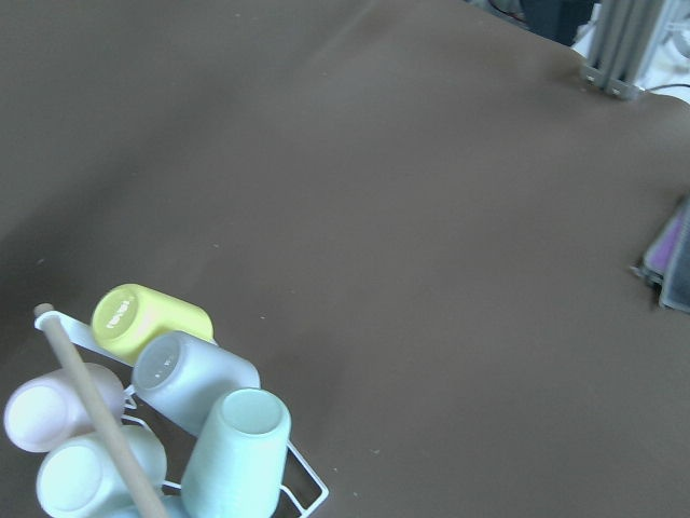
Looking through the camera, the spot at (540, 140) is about 22 inches away.
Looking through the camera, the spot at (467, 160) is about 23 inches away.
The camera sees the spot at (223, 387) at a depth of 15 inches.
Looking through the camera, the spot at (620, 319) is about 18 inches away.
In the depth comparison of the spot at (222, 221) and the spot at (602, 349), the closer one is the spot at (602, 349).
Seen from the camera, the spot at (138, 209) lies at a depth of 26 inches.
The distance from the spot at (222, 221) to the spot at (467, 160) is 12 inches.
